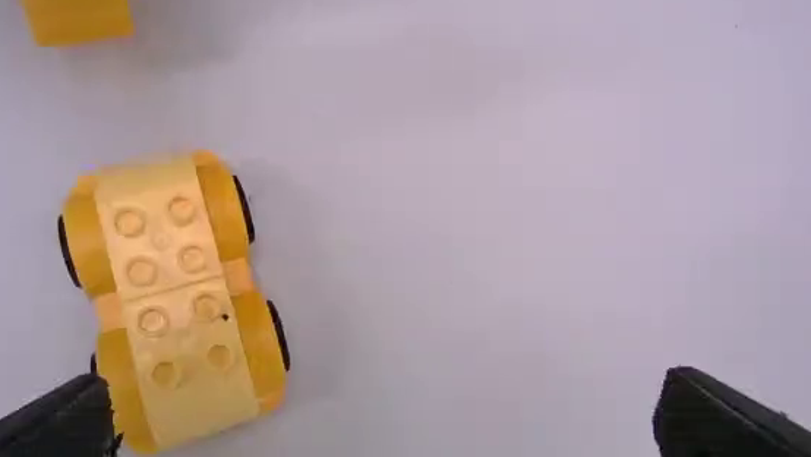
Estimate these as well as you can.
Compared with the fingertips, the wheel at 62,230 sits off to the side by 10.6 cm left.
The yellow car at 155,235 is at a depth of 17.9 cm.
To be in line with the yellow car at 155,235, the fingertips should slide 7.2 cm left.
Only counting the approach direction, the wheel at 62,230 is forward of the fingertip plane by 9.1 cm.
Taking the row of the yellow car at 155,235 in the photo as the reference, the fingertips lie below it.
